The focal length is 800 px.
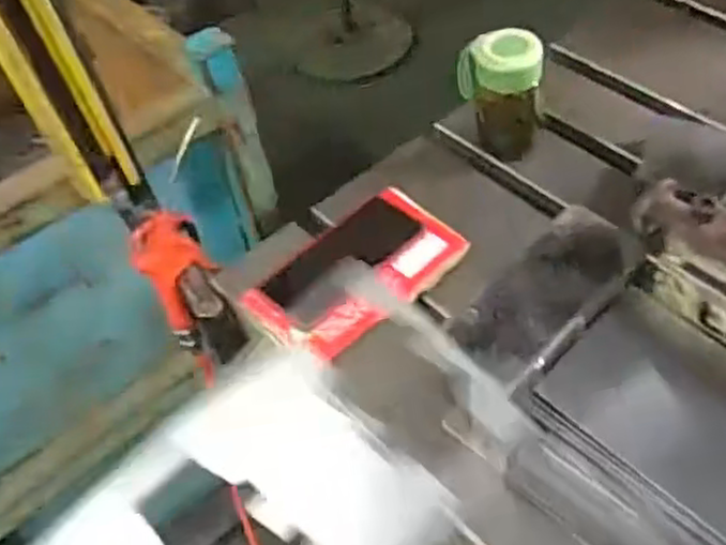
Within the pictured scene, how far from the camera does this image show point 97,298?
110.6 cm

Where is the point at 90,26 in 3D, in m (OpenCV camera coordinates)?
(-0.370, -0.336, 1.104)

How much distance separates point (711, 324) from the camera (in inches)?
22.58

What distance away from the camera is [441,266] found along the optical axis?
766 millimetres

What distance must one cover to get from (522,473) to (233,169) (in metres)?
0.648

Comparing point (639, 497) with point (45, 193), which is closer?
point (639, 497)

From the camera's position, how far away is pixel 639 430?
57.9cm

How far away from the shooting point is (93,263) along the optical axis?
1.078 m

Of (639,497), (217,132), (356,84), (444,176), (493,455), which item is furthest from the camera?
(356,84)

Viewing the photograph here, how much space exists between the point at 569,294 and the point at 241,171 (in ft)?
2.067

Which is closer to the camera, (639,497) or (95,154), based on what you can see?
(639,497)

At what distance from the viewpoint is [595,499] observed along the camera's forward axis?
56.8 centimetres

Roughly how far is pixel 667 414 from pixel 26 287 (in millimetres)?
808

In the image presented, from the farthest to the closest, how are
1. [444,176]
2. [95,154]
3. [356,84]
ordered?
[356,84], [444,176], [95,154]

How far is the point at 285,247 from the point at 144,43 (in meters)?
0.493

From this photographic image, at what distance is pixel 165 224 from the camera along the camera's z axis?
2.509ft

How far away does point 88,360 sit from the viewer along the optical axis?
1134mm

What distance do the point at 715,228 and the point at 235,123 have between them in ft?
2.227

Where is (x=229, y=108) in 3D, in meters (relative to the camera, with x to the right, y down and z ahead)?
(-0.171, -0.212, 1.035)

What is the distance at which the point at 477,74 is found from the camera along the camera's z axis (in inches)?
31.99

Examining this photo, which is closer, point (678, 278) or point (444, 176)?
point (678, 278)

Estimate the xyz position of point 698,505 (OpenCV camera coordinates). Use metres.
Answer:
(0.243, 0.168, 0.566)

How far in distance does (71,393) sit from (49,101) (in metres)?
0.586
